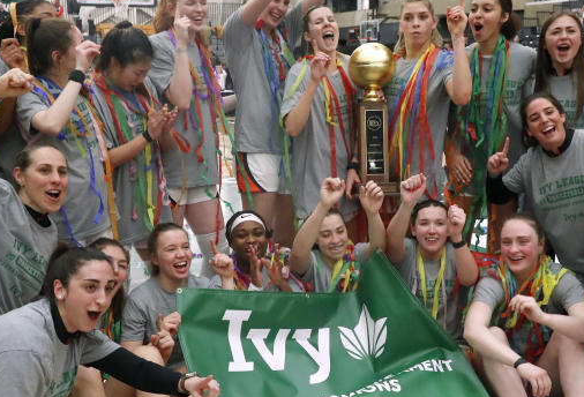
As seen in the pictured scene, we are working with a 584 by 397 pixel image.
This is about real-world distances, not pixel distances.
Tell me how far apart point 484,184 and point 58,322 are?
2.24 m

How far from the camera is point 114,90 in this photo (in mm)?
3192

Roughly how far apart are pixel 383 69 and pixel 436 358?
1.28 metres

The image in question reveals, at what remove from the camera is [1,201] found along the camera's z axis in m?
2.35

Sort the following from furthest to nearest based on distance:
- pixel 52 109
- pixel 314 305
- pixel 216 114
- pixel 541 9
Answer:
pixel 541 9 → pixel 216 114 → pixel 314 305 → pixel 52 109

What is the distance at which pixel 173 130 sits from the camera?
135 inches

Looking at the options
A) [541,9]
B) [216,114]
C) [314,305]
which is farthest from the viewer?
[541,9]

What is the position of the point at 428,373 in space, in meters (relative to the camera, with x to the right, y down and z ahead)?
(0.54, 0.69, 2.90)

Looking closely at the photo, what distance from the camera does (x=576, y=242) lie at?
3199 millimetres

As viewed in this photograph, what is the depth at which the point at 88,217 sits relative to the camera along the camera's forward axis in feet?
9.49

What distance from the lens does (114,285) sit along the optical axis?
224 cm

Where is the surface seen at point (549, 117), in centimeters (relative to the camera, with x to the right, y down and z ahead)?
(105, -33, 312)

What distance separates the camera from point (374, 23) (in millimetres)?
18731

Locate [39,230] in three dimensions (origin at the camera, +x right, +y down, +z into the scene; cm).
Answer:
(-85, 11, 245)

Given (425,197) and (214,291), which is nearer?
(214,291)

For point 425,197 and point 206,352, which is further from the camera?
point 425,197

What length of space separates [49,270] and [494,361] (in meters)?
1.77

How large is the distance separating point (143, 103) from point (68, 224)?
69cm

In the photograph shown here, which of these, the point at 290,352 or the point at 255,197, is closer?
the point at 290,352

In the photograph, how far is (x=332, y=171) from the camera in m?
3.52

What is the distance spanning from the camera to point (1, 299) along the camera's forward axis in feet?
7.84

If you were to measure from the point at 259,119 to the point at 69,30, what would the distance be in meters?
1.07

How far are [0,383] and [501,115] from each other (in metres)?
2.49
